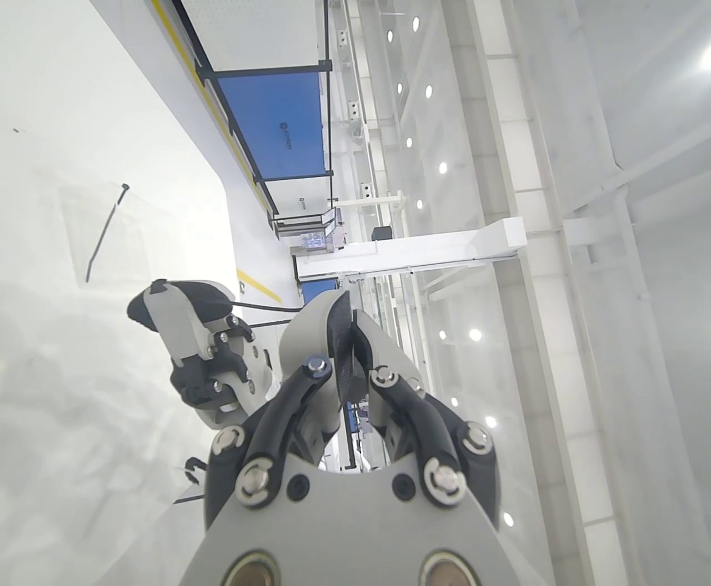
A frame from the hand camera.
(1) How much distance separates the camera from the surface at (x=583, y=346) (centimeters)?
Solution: It's about 249 cm away.
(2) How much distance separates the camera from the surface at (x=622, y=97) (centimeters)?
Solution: Estimated at 184 cm.
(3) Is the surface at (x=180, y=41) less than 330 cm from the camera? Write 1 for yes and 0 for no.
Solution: 1
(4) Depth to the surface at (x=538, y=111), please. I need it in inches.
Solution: 104 in.
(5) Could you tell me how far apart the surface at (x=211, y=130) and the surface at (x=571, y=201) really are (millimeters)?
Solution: Just about 3365 mm.
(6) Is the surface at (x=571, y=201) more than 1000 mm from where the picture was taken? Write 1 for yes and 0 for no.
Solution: 1
